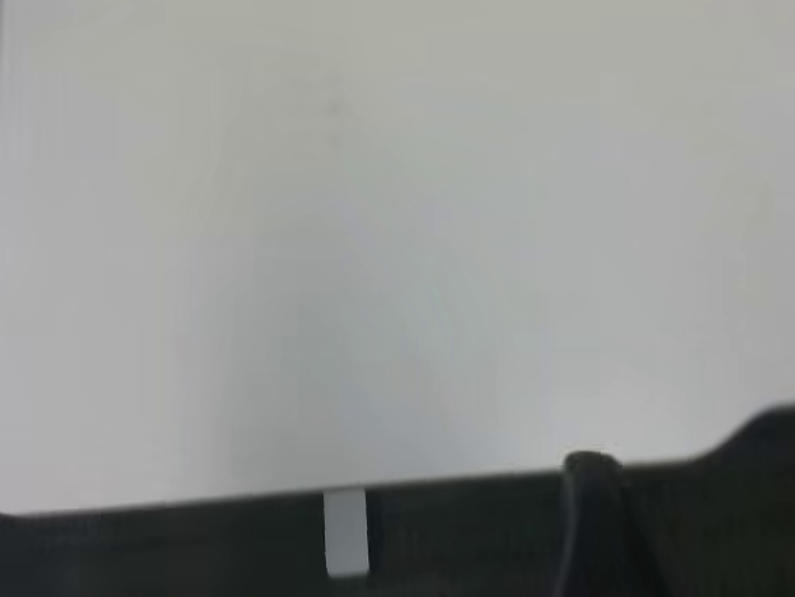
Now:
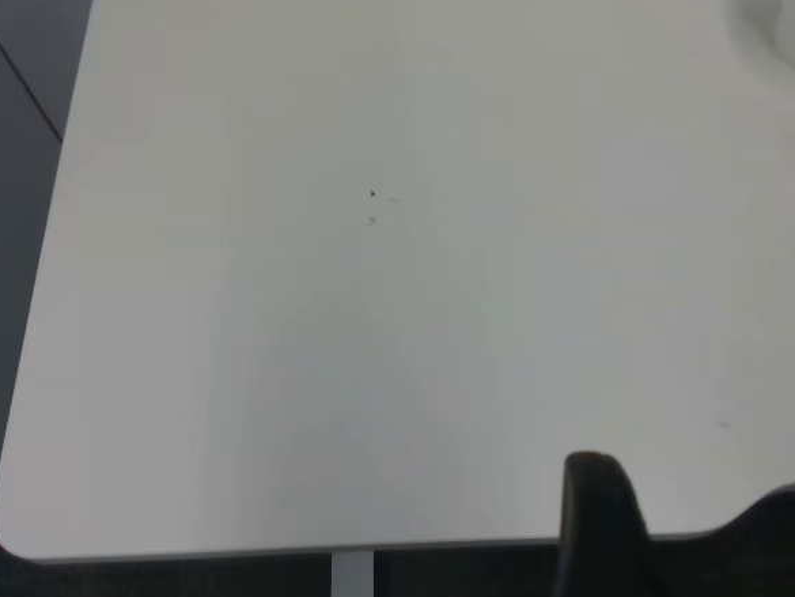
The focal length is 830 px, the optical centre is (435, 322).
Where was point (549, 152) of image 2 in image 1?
[514, 51]
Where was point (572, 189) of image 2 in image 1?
[540, 91]
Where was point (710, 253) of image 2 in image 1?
[685, 154]
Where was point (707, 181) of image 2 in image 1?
[681, 75]
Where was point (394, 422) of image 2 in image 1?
[366, 351]
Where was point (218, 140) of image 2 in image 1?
[154, 54]
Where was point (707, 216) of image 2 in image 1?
[682, 114]
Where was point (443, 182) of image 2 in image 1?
[402, 90]
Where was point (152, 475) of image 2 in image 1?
[119, 419]
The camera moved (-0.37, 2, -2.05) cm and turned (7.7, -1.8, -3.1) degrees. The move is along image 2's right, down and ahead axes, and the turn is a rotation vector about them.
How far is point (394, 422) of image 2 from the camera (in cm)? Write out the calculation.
In image 1: (366, 351)
Lens distortion: small
Corrected for the turn = (366, 351) rotated by (-7.7, 1.8, 3.1) degrees = (387, 461)
Shift in y = 461 - 422 = 39 px
Pixels from centre = 461 - 322 = 139 px
Depth = (focal length × move down - pixels from centre × move ahead) / shift = (830 × 2 - 139 × (-2.05)) / 39 = (1660 - (-284.95)) / 39 = 1944.95 / 39 = 49.9 cm
